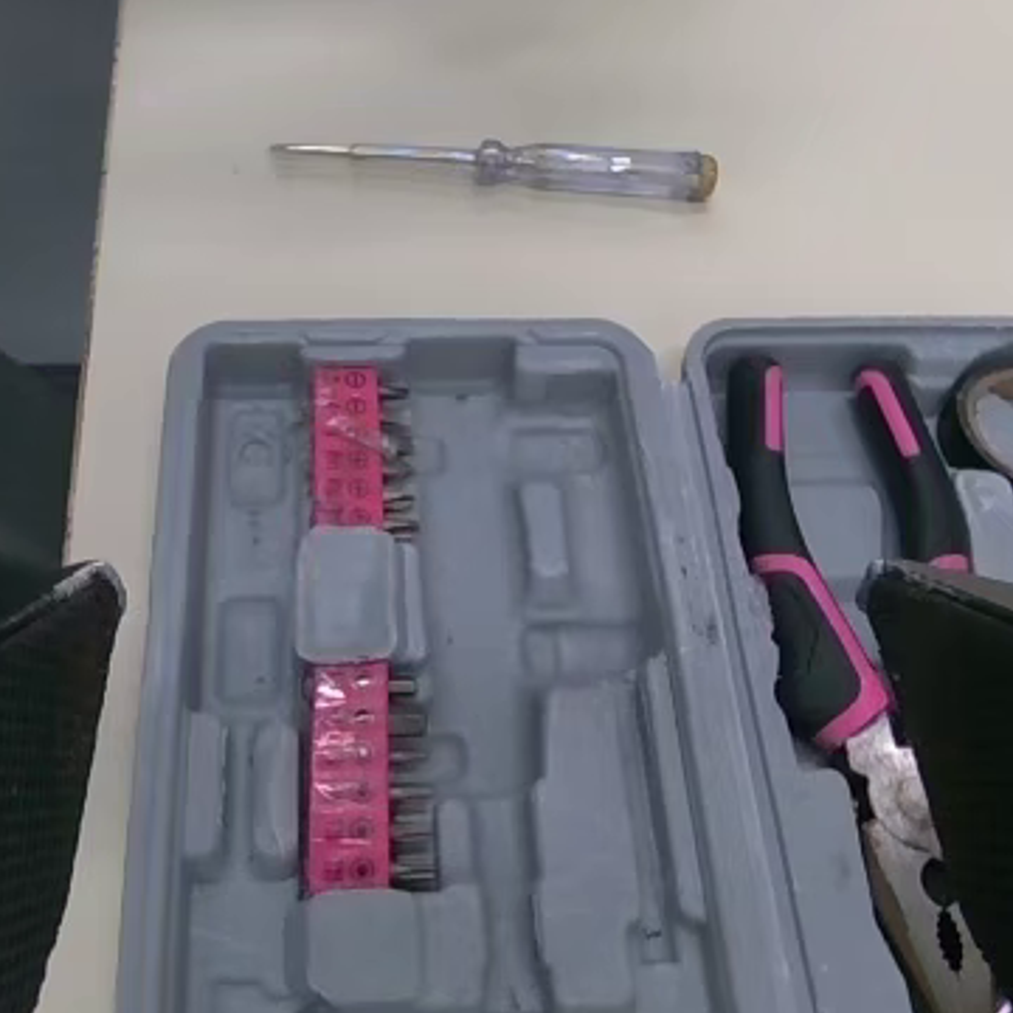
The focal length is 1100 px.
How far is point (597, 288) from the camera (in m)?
0.314
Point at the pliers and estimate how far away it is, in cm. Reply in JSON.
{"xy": [834, 693], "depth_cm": 23.4}
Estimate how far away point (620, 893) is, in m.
0.213
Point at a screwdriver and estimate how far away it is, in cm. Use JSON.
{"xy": [575, 167], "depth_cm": 33.2}
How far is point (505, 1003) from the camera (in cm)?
21.2
